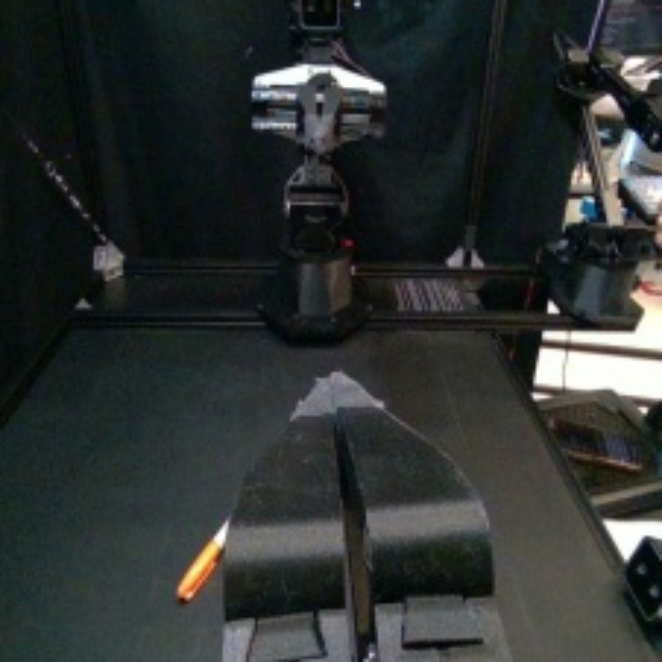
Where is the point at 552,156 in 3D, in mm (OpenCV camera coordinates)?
(457, -270, 953)

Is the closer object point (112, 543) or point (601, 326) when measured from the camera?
point (112, 543)

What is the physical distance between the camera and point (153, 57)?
0.853 m

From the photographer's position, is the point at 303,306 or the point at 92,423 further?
the point at 303,306

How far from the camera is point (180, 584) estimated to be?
1.477 ft

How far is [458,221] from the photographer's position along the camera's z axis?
986 mm

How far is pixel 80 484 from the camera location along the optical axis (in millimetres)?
535

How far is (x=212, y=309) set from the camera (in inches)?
33.45

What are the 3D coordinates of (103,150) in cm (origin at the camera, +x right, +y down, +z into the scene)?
(-44.8, -26.7, 88.6)

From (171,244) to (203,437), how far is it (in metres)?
0.483

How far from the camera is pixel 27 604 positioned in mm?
427

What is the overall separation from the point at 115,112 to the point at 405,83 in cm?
56.8

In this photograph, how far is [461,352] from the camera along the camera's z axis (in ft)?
2.549

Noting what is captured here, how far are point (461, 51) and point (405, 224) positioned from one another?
269mm

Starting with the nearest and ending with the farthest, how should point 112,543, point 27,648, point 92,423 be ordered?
1. point 27,648
2. point 112,543
3. point 92,423

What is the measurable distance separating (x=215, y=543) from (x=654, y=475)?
80.2 cm

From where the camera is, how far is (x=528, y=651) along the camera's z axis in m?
0.421

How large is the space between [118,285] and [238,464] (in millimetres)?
495

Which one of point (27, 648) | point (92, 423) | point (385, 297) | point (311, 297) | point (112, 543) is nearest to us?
point (27, 648)

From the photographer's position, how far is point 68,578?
0.448 meters

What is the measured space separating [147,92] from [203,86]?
10.8 cm

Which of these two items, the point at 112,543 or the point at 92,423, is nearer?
the point at 112,543

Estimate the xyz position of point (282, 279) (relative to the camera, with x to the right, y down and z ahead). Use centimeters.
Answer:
(-8.7, -6.9, 82.0)
